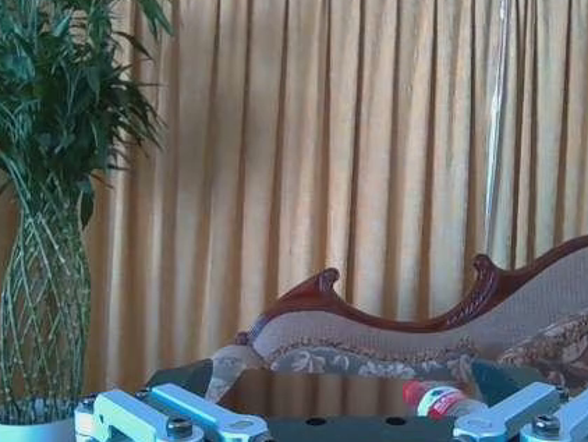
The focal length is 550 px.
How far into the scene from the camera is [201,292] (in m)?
2.665

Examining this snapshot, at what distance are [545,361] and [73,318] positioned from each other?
5.398 ft

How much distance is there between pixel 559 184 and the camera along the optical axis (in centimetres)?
253.4

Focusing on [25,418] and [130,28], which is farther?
[130,28]

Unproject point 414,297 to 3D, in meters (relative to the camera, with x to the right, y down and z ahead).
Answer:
(0.566, 0.360, 2.543)

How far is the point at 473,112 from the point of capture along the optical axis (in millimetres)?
2527

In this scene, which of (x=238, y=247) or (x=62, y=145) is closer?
(x=62, y=145)

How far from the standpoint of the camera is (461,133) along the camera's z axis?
8.222ft

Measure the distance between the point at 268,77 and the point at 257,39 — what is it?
0.186 meters

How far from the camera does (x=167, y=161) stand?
104.59 inches

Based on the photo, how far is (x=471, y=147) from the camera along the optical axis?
2.518m

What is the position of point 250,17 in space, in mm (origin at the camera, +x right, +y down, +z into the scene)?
(-205, -962, 2639)

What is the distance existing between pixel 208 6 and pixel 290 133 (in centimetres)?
72.0

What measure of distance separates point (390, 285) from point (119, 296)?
1.288 m

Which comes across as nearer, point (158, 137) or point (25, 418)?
point (25, 418)

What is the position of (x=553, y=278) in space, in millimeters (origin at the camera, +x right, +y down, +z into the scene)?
(946, 208, 1948)

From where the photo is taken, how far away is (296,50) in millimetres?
2619

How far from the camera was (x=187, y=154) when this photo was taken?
265.0 centimetres

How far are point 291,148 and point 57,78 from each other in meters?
1.073

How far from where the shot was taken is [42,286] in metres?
1.905

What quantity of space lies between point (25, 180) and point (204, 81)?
1.004 m
